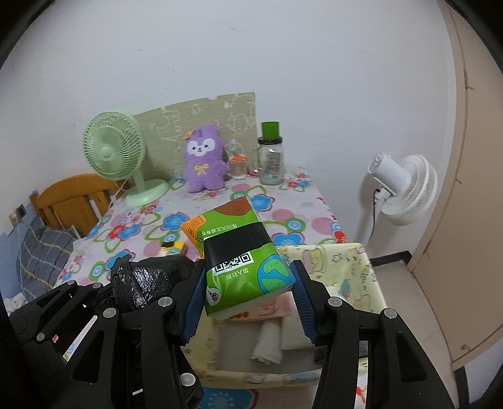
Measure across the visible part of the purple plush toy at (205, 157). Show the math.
Actual span: about 12.6 cm
Edges: (184, 160), (224, 156)
Span in the image = sqrt((224 - 184)^2 + (160 - 156)^2) = 40 px
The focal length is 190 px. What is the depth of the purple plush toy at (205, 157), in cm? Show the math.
Distance from the camera = focal length * actual span / span in the image = 190 * 12.6 / 40 = 59.9 cm
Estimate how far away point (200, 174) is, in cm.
55.7
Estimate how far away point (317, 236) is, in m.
0.378
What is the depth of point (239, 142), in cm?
64.2
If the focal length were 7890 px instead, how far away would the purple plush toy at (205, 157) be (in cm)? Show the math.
Distance from the camera = focal length * actual span / span in the image = 7890 * 12.6 / 40 = 2485.3 cm
